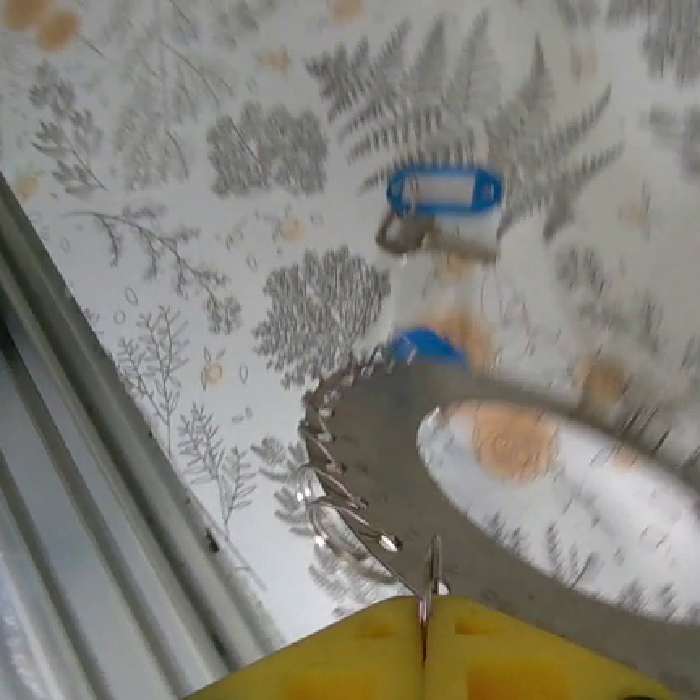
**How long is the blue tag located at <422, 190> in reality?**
1.9 in

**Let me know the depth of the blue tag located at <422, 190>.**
10.4 in

